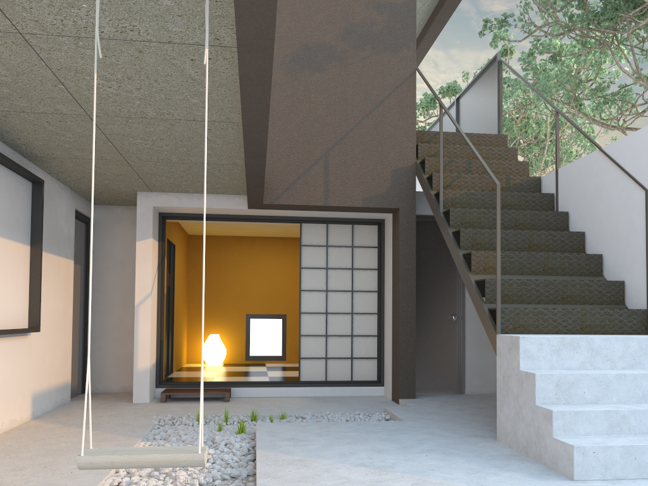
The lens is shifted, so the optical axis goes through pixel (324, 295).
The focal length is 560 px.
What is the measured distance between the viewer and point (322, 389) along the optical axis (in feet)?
20.8

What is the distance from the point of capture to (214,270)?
900 cm

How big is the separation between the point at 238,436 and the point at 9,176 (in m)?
2.64

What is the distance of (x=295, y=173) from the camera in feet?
18.7

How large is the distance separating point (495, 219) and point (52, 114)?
356 centimetres

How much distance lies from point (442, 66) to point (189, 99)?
16.8 m

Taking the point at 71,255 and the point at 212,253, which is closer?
the point at 71,255

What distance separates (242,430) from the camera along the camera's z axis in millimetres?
4376

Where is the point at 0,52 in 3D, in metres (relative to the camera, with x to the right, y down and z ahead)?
(-1.59, -1.19, 2.74)

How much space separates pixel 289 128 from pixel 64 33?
3.31 metres

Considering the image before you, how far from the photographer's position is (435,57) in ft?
59.8

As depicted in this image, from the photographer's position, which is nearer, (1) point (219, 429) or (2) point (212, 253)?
(1) point (219, 429)

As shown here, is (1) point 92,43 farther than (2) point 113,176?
No

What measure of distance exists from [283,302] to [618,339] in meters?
6.08

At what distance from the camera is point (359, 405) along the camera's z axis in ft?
18.7

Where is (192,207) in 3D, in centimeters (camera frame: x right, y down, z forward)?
(-139, -93, 591)

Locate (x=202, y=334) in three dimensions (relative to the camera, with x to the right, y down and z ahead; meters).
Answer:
(-0.47, 0.15, 2.17)

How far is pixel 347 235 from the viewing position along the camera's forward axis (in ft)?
21.5

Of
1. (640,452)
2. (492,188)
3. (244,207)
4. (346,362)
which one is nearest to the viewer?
(640,452)

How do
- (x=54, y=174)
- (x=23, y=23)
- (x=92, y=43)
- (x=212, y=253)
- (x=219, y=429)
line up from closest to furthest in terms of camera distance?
(x=23, y=23), (x=92, y=43), (x=219, y=429), (x=54, y=174), (x=212, y=253)

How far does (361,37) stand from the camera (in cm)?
584

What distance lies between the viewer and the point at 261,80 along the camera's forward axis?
2.70m

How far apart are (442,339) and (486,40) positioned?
1516 centimetres
